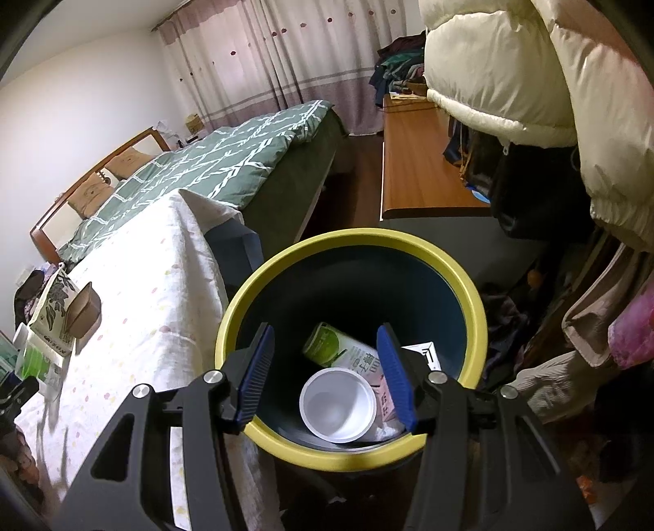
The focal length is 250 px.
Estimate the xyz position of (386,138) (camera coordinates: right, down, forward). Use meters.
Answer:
(0.225, -0.477, 0.818)

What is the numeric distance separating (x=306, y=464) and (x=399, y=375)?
10.3 centimetres

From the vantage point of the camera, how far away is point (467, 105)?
196 mm

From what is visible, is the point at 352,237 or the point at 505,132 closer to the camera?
the point at 505,132

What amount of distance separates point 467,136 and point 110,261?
769 mm

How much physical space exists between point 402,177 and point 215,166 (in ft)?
3.008

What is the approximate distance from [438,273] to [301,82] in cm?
290.5

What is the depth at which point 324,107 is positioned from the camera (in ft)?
5.374

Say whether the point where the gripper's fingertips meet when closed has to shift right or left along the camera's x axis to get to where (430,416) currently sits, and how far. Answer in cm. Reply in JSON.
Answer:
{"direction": "right", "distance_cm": 3.1}

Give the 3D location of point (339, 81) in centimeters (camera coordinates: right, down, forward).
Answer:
(15.7, -200.3, 214.7)

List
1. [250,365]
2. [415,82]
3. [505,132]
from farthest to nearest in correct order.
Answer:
[415,82] > [505,132] > [250,365]

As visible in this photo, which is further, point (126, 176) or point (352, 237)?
point (126, 176)

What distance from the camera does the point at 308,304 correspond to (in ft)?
0.993

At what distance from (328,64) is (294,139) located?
5.966 ft

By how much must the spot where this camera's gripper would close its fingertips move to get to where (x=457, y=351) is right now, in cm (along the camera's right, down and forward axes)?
(11.2, 3.6, 5.6)

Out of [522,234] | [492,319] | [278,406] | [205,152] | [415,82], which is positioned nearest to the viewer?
[278,406]

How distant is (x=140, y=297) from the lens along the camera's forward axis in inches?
8.42

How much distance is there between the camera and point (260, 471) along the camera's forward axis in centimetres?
14.7

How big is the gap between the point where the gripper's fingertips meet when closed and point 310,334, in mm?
191

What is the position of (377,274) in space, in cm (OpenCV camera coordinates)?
(5.9, 0.8, 28.2)

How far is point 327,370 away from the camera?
0.922 ft

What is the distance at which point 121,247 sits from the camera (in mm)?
308

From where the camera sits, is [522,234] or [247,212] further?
[247,212]

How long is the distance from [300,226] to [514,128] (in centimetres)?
103.4

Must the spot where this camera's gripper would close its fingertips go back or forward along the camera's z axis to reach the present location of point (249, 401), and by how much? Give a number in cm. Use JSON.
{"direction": "back", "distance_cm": 5.4}

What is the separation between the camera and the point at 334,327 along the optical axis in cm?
32.1

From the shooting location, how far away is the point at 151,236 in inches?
11.48
